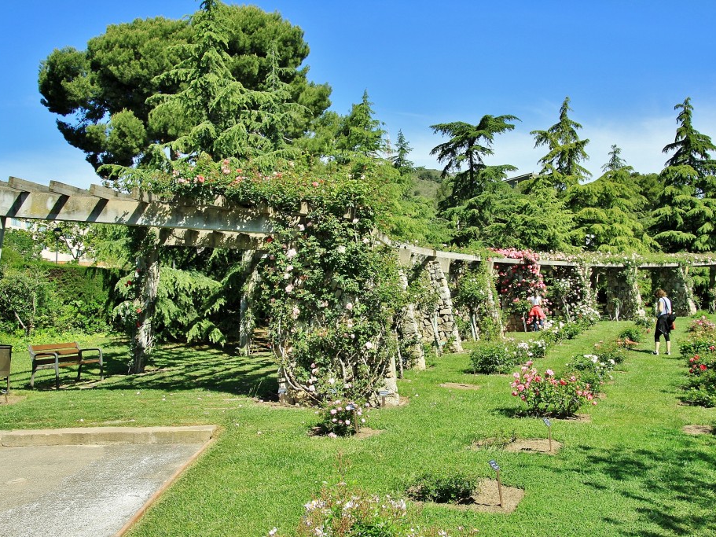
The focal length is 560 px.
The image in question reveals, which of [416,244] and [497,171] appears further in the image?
[497,171]

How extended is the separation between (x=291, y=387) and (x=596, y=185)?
24.5m

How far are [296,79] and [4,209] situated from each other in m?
15.3

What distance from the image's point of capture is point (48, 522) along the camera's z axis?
4026 mm

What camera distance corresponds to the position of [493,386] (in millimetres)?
8616

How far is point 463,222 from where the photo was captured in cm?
2244

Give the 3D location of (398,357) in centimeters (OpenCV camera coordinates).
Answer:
(72, 158, 994)

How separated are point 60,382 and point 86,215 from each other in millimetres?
4228

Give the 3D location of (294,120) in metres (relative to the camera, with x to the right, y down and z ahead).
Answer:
(-2.25, -5.24, 19.85)

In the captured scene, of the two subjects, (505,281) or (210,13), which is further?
(505,281)

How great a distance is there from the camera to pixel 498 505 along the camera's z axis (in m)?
4.03

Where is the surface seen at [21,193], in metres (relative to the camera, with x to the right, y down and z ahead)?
(-4.54, -1.01, 7.67)

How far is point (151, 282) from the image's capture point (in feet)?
37.5

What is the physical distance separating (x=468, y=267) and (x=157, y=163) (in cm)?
843

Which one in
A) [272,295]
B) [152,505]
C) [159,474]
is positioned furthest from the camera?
[272,295]

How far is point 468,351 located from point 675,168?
2269 cm

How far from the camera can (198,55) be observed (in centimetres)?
1353

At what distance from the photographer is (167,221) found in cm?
796

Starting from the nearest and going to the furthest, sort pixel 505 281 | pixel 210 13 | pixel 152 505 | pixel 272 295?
1. pixel 152 505
2. pixel 272 295
3. pixel 210 13
4. pixel 505 281

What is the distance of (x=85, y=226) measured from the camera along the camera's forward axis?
113 ft

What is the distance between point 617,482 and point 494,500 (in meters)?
1.07

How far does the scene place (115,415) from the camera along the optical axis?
710cm

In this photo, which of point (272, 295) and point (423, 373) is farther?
point (423, 373)
